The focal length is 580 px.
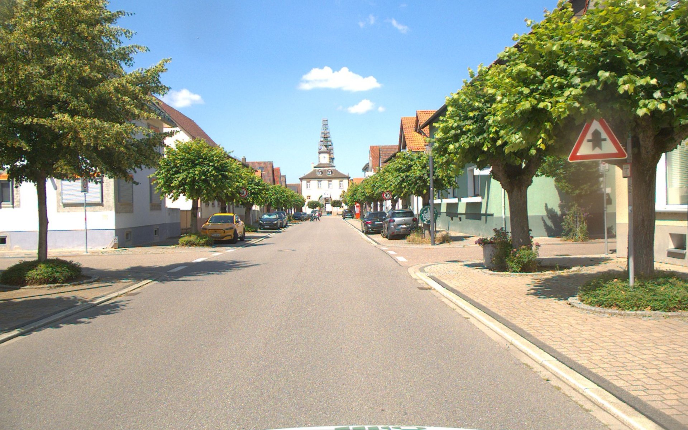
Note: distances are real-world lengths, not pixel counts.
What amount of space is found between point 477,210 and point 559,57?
74.3 ft

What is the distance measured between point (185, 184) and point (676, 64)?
77.4 ft

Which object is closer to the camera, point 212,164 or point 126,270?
point 126,270

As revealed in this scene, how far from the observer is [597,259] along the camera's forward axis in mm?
15221

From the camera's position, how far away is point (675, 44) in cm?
722

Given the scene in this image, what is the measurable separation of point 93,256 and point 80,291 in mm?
12265

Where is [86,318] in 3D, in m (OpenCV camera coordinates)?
(-4.22, 1.64, 9.27)

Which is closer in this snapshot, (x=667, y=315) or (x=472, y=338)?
(x=472, y=338)

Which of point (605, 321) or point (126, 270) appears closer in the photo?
point (605, 321)

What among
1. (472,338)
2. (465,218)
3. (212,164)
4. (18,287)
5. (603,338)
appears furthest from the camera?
(465,218)

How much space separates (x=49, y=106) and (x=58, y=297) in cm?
501

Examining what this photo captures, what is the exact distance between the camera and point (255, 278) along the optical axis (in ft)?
44.9

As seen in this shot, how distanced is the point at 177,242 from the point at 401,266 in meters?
19.4

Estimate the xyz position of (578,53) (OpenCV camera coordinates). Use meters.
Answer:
(2.97, -1.95, 7.53)

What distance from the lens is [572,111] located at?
766 centimetres

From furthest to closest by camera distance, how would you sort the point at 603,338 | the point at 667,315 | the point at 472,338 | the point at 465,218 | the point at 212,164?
the point at 465,218 > the point at 212,164 > the point at 667,315 > the point at 472,338 > the point at 603,338

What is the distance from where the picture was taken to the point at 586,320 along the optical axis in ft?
26.2

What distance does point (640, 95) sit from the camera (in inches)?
301

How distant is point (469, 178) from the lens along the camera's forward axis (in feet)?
107

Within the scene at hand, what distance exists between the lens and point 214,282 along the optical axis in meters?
13.4

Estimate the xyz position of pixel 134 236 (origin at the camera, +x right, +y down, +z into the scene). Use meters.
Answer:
(-11.08, 1.22, 29.77)

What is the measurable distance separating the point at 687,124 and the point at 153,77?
11446 mm

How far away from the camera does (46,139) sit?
1312 centimetres
